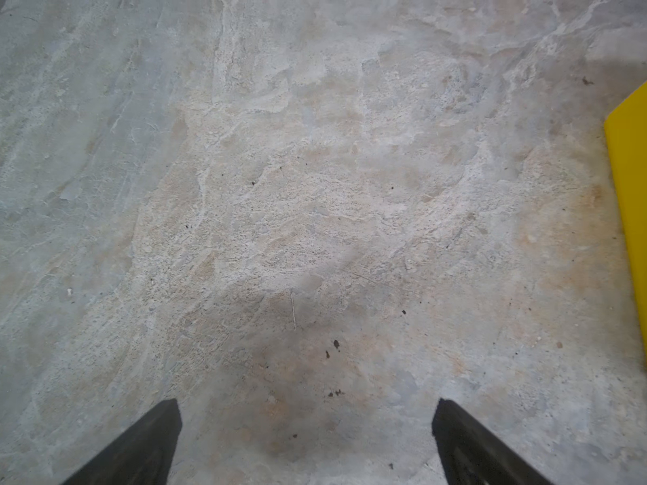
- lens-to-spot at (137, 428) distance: 0.070 m.
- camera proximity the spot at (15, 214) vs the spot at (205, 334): The spot at (205, 334).
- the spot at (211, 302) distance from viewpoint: 0.178 m.
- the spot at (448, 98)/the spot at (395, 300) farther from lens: The spot at (448, 98).
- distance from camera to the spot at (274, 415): 0.156 m.
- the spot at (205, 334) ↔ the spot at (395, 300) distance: 0.126 m.
